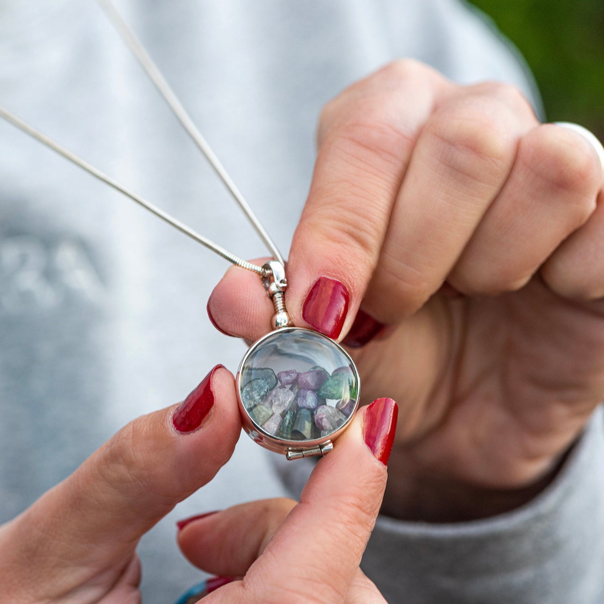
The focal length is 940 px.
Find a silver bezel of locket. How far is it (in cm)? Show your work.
Location: (284, 443)
Edges: (287, 327), (294, 458)
Span in the image = √((294 - 287)² + (458 - 327)²) = 131 px
True span ≈ 2.8 cm
Distance = focal length · true span / span in the image = 940 · 2.8 / 131 = 20.1 cm
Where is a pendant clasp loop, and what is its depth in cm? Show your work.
Location: (276, 293)
Edges: (271, 260), (282, 327)
Span in the image = √((282 - 271)² + (327 - 260)²) = 68 px
True span ≈ 1.5 cm
Distance = focal length · true span / span in the image = 940 · 1.5 / 68 = 20.7 cm
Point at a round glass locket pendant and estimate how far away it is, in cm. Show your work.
Location: (297, 391)
Edges: (294, 327), (298, 457)
Span in the image = √((298 - 294)² + (457 - 327)²) = 130 px
True span ≈ 2.8 cm
Distance = focal length · true span / span in the image = 940 · 2.8 / 130 = 20.2 cm
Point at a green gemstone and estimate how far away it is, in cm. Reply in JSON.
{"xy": [260, 375], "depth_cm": 20.3}
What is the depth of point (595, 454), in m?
0.29
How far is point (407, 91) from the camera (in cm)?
23.5
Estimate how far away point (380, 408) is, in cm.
19.9
